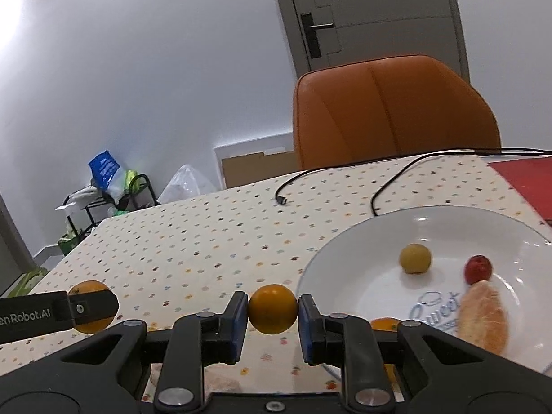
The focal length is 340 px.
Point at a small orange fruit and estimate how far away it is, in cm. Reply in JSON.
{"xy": [273, 309], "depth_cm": 12.8}
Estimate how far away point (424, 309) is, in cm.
23.5
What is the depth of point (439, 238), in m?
0.282
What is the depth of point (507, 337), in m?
0.173
